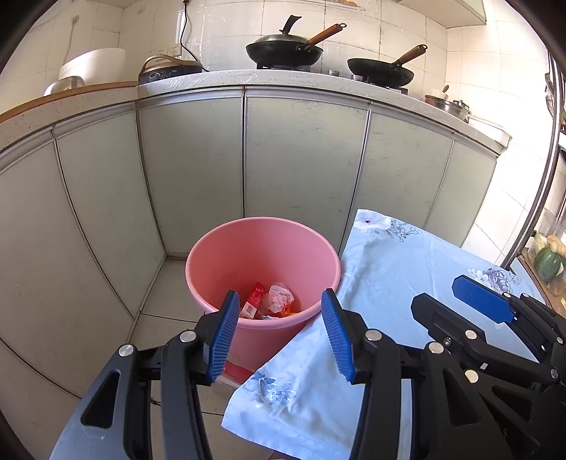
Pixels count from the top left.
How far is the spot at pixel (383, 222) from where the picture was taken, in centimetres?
40.5cm
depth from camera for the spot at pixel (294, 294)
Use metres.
0.450m
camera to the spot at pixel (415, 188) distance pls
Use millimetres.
725mm
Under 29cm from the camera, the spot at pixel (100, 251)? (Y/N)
N
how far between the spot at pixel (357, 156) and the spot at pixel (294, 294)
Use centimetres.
50.1cm
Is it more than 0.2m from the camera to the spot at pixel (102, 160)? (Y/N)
Y
